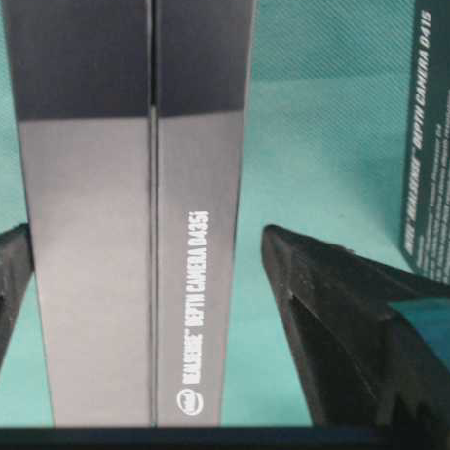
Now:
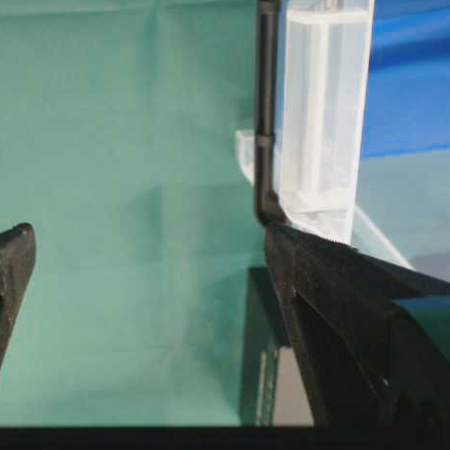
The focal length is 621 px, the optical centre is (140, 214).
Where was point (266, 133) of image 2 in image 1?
out of view
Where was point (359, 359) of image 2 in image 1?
on the gripper
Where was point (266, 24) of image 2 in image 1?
out of view
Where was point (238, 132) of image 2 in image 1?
out of view
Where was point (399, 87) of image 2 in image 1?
out of view
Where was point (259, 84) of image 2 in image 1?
out of view
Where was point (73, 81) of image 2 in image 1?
out of view
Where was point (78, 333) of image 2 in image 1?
out of view
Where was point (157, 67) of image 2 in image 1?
out of view
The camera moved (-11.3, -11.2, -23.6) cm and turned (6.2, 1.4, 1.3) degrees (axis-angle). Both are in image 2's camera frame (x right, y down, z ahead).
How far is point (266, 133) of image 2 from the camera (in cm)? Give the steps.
In image 1: out of view, so can't triangulate
Depth by eye: about 28.7 cm
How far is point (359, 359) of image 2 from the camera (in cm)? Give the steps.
In image 1: it moves with the camera, so can't triangulate
Depth by eye: about 11.7 cm
